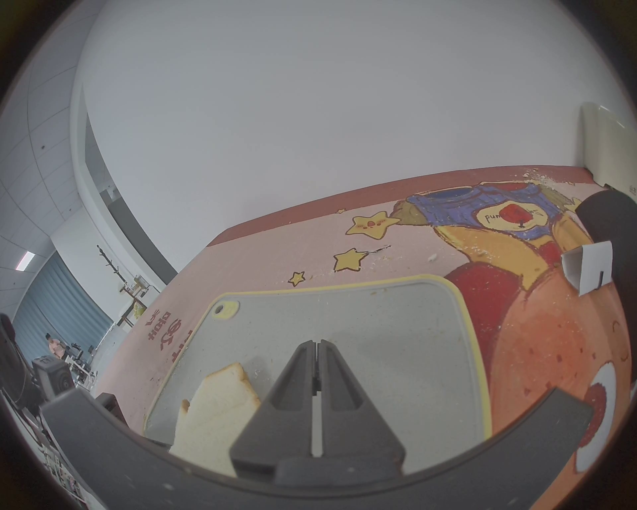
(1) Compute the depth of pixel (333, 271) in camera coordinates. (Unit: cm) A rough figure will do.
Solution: 17 cm.
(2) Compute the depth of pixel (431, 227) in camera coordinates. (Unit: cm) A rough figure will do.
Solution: 16 cm.
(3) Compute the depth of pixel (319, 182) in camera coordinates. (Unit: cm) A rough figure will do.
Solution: 36 cm.
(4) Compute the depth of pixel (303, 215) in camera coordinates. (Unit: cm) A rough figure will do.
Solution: 34 cm.
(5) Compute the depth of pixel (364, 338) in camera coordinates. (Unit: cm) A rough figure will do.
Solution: 10 cm.
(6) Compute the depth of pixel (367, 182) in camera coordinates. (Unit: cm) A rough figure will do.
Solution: 33 cm.
